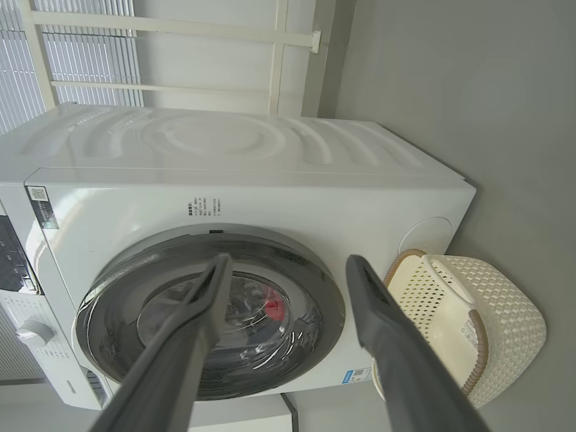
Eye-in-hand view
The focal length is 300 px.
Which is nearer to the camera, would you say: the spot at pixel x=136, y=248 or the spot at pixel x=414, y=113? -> The spot at pixel x=136, y=248 is nearer.
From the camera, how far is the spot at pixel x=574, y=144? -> The camera is 0.369 m from the spot at pixel x=574, y=144.
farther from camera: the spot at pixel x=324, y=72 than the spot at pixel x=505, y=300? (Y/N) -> Y.
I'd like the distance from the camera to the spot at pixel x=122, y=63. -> Around 1.017 m.
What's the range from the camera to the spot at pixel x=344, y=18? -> That's 0.995 m.
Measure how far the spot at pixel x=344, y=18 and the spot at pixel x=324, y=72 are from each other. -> Around 0.183 m, point to point.
